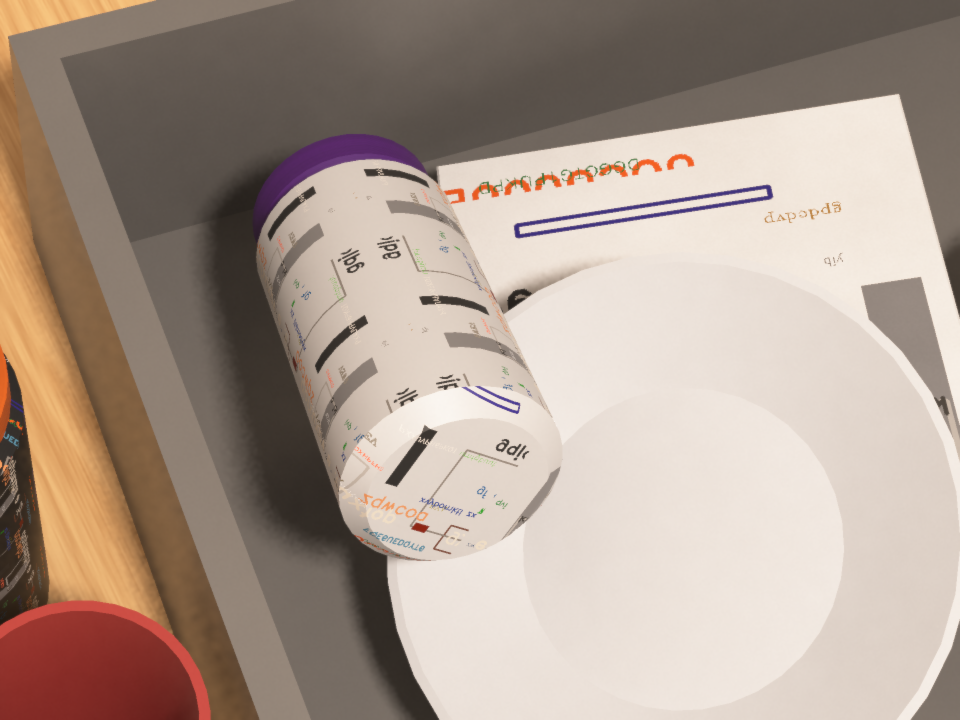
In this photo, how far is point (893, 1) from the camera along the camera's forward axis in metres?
0.829

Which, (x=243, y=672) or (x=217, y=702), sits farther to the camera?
(x=217, y=702)

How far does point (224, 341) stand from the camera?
751 mm

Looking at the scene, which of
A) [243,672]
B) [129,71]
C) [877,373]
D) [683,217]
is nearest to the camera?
[243,672]

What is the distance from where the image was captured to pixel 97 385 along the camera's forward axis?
0.703 meters

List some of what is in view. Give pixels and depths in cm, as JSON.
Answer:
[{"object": "jar", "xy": [401, 352], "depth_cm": 57.8}]

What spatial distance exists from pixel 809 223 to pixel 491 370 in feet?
0.610

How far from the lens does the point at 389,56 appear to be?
72.7 cm

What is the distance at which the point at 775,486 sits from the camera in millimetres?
642

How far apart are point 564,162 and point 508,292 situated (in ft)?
0.190

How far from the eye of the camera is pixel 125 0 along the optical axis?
32.28 inches

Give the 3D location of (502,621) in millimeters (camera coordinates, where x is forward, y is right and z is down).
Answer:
(651, 7, 79)

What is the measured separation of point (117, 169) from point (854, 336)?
25.6 cm

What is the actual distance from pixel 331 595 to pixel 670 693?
0.130 m

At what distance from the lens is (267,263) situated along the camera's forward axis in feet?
2.108

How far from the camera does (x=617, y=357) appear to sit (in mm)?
659

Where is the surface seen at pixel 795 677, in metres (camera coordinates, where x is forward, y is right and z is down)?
(0.627, 0.092, 0.092)

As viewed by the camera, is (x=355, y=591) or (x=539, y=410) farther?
(x=355, y=591)
